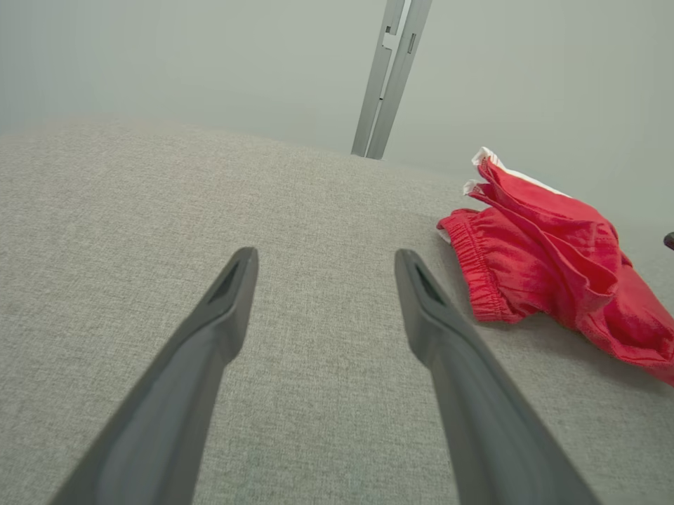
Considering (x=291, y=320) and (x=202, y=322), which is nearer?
(x=202, y=322)

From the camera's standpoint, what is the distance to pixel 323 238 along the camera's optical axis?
28.1 centimetres

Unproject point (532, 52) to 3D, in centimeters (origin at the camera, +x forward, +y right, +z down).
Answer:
(66.1, 38.2, -39.2)

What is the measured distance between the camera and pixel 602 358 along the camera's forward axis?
246 mm

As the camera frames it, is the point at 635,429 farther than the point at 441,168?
No

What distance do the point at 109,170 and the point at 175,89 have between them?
1.636ft

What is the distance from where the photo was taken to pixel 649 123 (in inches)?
29.34

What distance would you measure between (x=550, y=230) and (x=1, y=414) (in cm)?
33.3

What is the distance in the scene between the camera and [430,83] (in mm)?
695

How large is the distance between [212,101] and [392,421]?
736 mm

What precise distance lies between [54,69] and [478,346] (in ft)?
3.15

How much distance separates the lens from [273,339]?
0.20 metres

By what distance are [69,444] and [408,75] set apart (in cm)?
75.2

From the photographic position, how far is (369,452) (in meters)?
0.17

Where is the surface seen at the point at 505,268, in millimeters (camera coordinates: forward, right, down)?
(232, 112, 11)

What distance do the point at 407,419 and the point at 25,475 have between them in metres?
0.18

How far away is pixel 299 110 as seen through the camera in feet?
2.38

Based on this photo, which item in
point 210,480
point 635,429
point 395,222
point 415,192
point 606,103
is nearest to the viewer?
point 210,480

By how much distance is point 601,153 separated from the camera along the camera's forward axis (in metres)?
0.79

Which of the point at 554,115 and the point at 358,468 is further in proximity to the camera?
the point at 554,115

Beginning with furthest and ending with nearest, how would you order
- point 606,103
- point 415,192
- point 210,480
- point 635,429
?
point 606,103 → point 415,192 → point 635,429 → point 210,480

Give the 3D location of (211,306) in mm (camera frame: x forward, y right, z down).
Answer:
(81, -30, 13)

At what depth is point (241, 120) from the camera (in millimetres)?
737
